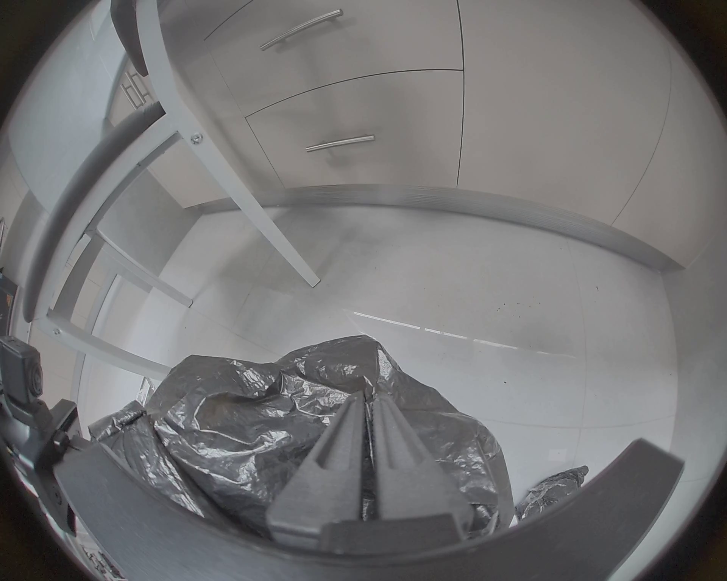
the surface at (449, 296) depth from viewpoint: 0.365 m.
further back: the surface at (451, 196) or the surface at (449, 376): The surface at (451, 196).
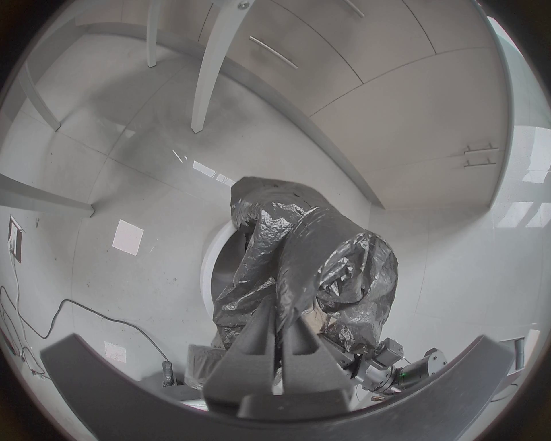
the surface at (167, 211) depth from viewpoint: 0.330 m.
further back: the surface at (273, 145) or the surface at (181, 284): The surface at (273, 145).
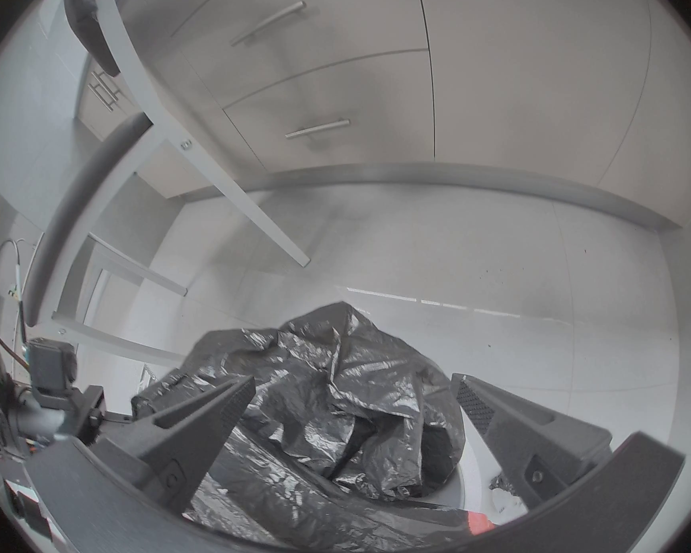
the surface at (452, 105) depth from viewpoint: 0.255 m.
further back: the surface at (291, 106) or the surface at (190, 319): The surface at (190, 319).
